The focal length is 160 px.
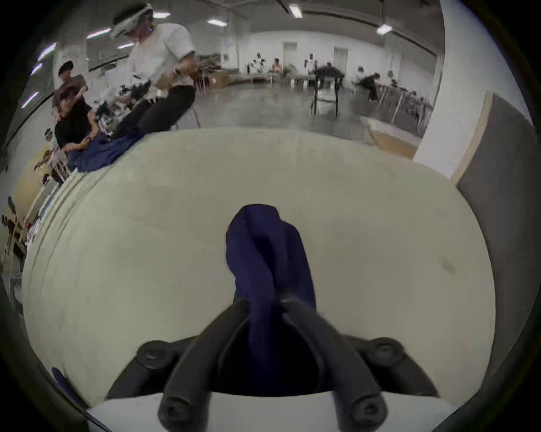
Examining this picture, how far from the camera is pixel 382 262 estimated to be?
0.150 metres

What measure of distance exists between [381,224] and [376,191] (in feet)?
0.227

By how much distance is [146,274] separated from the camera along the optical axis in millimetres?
141

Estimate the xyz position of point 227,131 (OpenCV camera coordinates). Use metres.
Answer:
(-0.114, -0.223, 0.373)

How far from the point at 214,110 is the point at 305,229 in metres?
3.109

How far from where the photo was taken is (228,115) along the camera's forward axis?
2.027 metres

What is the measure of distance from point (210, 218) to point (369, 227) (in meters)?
0.202

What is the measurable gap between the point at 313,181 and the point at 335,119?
2.358m

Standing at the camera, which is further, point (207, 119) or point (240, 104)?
point (240, 104)

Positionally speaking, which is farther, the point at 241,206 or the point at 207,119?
the point at 207,119

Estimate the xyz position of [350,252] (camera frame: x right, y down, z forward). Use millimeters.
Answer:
(87, 40, 160)

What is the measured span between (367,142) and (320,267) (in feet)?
6.070

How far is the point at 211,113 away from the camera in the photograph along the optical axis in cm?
222.7

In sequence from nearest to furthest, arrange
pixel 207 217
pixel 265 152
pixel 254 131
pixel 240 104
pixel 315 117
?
pixel 207 217 < pixel 265 152 < pixel 254 131 < pixel 315 117 < pixel 240 104

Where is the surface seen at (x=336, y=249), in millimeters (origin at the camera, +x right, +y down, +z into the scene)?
(71, 36, 163)

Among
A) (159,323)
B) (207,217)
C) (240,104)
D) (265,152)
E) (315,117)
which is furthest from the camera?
(240,104)

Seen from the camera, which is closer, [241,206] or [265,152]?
[241,206]

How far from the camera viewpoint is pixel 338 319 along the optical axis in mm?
117

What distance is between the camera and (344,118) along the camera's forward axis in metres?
2.012

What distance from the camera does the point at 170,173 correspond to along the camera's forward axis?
259 millimetres

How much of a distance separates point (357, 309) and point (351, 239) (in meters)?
0.079

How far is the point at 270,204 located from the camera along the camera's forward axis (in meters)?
0.204

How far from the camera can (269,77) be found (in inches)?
202.73
